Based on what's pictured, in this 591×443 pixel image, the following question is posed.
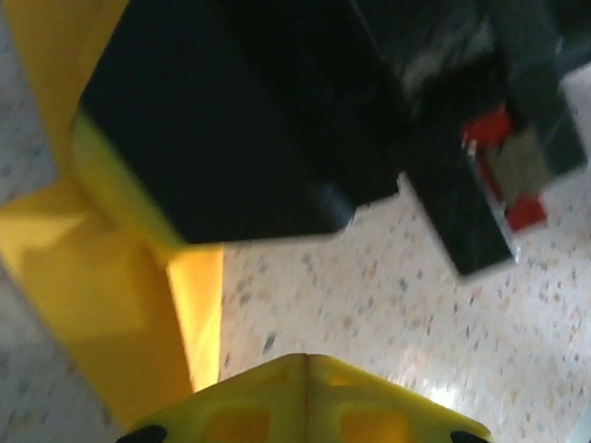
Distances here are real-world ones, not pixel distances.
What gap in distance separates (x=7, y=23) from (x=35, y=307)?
0.083m

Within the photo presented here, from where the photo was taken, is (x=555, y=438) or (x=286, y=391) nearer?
(x=286, y=391)

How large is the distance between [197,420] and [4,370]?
72mm

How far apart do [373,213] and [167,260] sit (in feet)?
0.228

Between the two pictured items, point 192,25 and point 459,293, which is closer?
point 192,25

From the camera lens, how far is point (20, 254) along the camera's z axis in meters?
0.115

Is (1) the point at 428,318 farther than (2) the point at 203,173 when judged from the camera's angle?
Yes

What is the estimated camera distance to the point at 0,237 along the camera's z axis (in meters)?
0.114

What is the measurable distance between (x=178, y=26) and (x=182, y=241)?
0.043 m

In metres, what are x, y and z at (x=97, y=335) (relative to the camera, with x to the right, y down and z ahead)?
(-0.051, 0.029, 0.118)

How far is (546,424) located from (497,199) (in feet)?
0.427

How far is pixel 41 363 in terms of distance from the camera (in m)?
0.113

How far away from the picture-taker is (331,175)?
8.1cm

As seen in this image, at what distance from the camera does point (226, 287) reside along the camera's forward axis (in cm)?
13.2

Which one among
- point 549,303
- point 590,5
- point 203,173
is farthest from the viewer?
point 549,303

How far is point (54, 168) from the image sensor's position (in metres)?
0.125

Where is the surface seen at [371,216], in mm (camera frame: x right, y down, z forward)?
(25, -2, 152)

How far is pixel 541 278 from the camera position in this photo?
0.168 metres

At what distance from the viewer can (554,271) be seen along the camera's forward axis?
17.0 cm

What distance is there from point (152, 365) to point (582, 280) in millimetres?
159

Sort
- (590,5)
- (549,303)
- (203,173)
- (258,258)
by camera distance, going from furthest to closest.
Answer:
(549,303), (258,258), (203,173), (590,5)

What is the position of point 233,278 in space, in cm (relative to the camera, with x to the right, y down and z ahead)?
(-1.8, 1.6, 13.3)

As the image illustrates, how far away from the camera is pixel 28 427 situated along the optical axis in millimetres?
109
